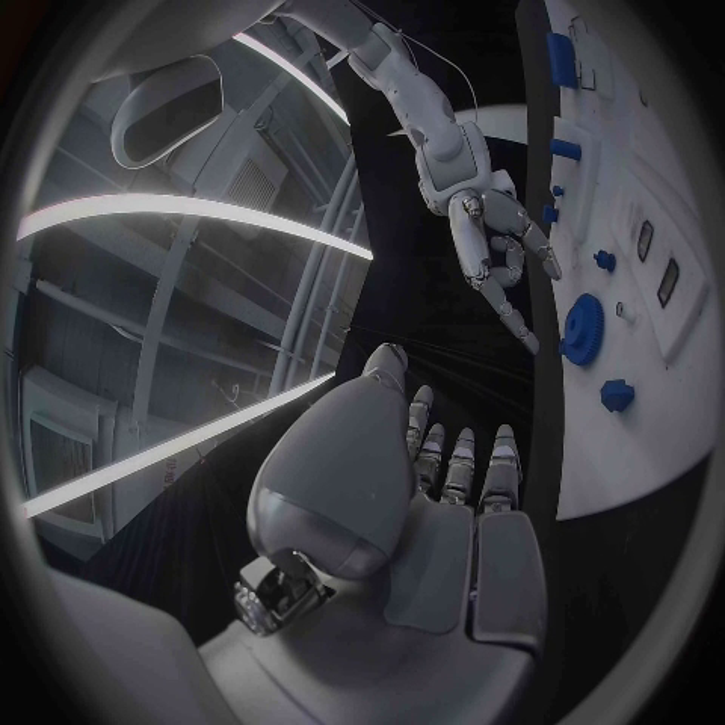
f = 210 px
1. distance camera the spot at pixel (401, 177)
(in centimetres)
I'd say 121.4 cm.
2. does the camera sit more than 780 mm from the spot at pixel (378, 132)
Yes
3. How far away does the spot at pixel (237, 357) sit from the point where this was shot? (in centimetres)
Roughly 203.2 cm.
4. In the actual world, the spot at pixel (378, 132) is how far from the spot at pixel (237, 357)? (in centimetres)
Roughly 214.1 cm.
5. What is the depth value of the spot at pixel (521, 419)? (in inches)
Depth: 30.2 in.
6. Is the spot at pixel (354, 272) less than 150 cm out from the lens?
No
